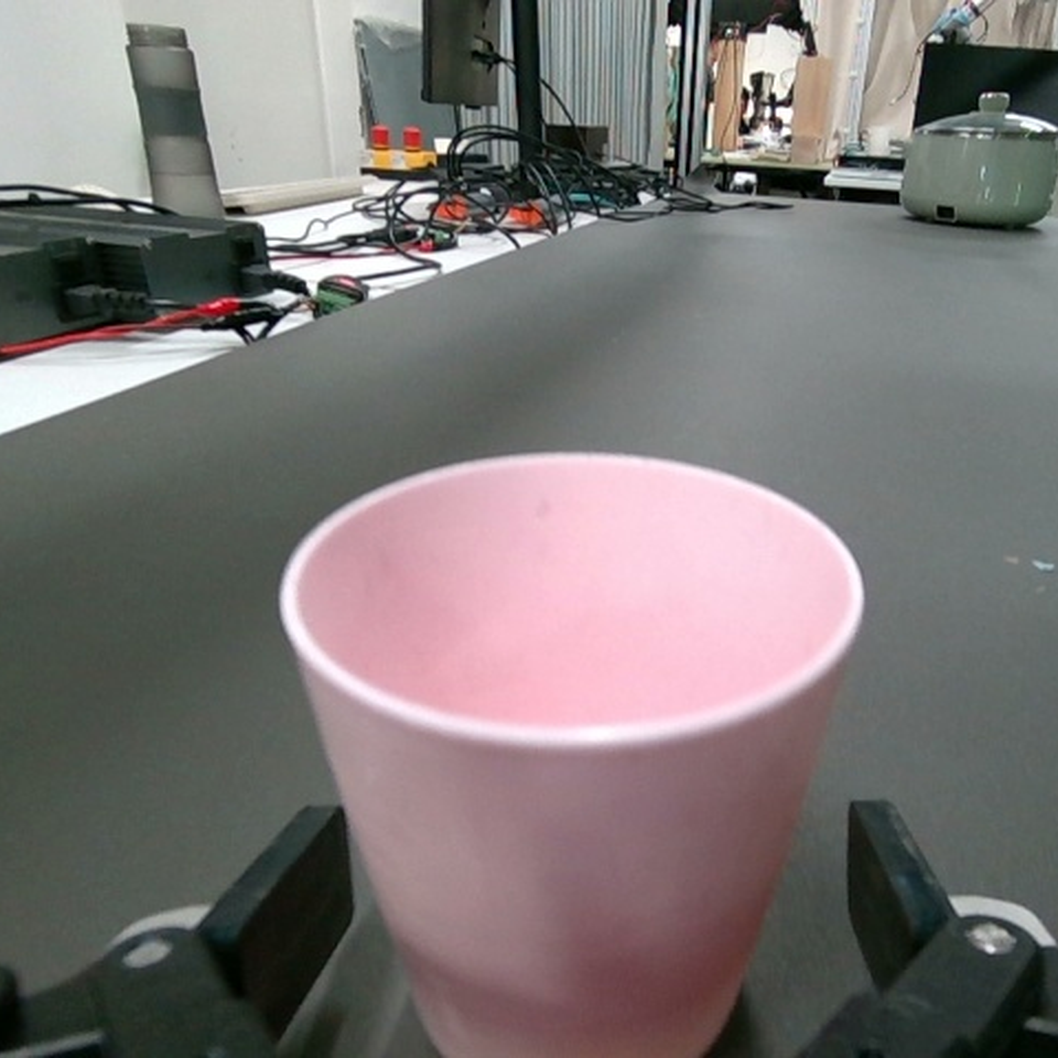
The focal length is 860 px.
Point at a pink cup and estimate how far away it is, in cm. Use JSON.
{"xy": [569, 660], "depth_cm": 15.3}
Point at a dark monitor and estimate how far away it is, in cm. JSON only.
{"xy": [461, 87], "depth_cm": 123.5}
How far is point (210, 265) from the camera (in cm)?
58.9
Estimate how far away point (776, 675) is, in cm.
13.3
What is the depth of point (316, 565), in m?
0.111
